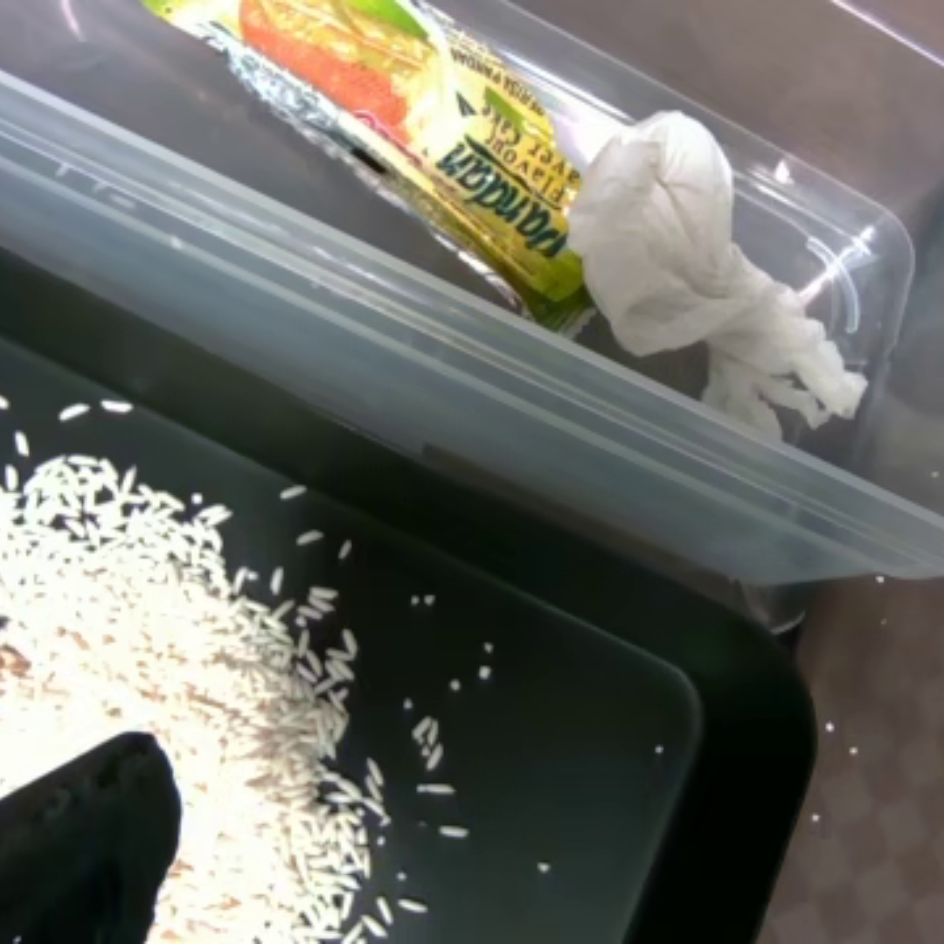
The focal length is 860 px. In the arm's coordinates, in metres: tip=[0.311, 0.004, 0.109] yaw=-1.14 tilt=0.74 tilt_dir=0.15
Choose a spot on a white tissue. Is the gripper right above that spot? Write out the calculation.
White tissue: pixel (677, 289)
Where the gripper would land: (436, 729)
Error right in the picture: about 0.046 m
Error up in the picture: about 0.099 m
Picture right, in the arm's axes = (cos(yaw), sin(yaw)) = (cos(-1.14), sin(-1.14)) = (0.418, -0.909)
Picture up, in the arm's axes = (-sin(yaw), cos(yaw)) = (0.909, 0.418)
Move = error right * picture right + error up * picture up = 0.046 * (0.418, -0.909) + 0.099 * (0.909, 0.418) = (0.109, 0.000) m
New position = tip + move = (0.311, 0.004) + (0.109, 0.000) = (0.420, 0.004) m
Length of the move = sqrt(0.109^2 + 0.000^2) = 0.109 m
Lined up (within 0.02 m)? 0.109 >= 0.02, so no
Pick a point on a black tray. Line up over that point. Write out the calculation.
Black tray: pixel (630, 738)
Where the gripper would land: (436, 729)
Error right in the picture: about 0.050 m
Error up in the picture: about -0.002 m
Picture right, in the arm's axes = (cos(yaw), sin(yaw)) = (cos(-1.14), sin(-1.14)) = (0.418, -0.909)
Picture up, in the arm's axes = (-sin(yaw), cos(yaw)) = (0.909, 0.418)
Move = error right * picture right + error up * picture up = 0.050 * (0.418, -0.909) + (-0.002) * (0.909, 0.418) = (0.019, -0.046) m
New position = tip + move = (0.311, 0.004) + (0.019, -0.046) = (0.330, -0.042) m
Length of the move = sqrt(0.019^2 + (-0.046)^2) = 0.050 m
Lined up to begin with (within 0.02 m)? 0.050 >= 0.02, so no
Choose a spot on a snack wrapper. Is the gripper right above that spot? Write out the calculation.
Snack wrapper: pixel (405, 95)
Where the gripper would land: (436, 729)
Error right in the picture: about -0.018 m
Error up in the picture: about 0.162 m
Picture right, in the arm's axes = (cos(yaw), sin(yaw)) = (cos(-1.14), sin(-1.14)) = (0.418, -0.909)
Picture up, in the arm's axes = (-sin(yaw), cos(yaw)) = (0.909, 0.418)
Move = error right * picture right + error up * picture up = -0.018 * (0.418, -0.909) + 0.162 * (0.909, 0.418) = (0.140, 0.084) m
New position = tip + move = (0.311, 0.004) + (0.140, 0.084) = (0.451, 0.088) m
Length of the move = sqrt(0.140^2 + 0.084^2) = 0.163 m
Lined up (within 0.02 m)? 0.163 >= 0.02, so no
